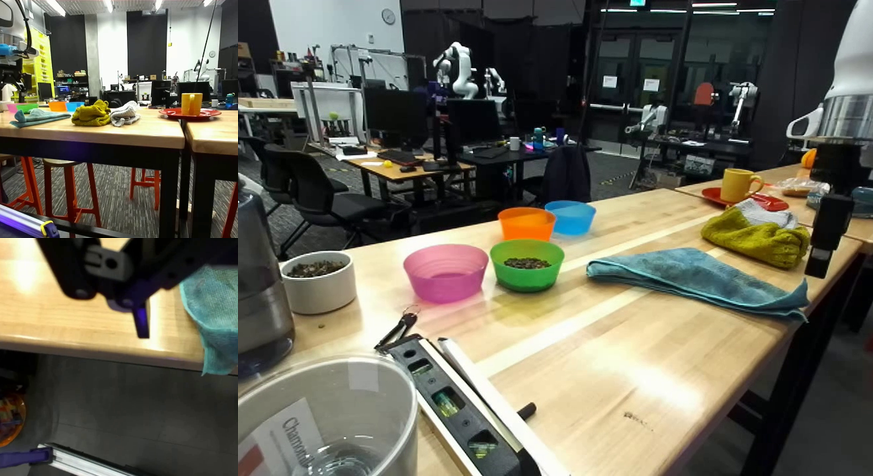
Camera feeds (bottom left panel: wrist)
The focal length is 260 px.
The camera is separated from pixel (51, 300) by 249 millimeters.
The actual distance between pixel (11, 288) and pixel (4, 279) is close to 13 millimeters.
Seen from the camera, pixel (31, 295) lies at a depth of 256 millimeters.
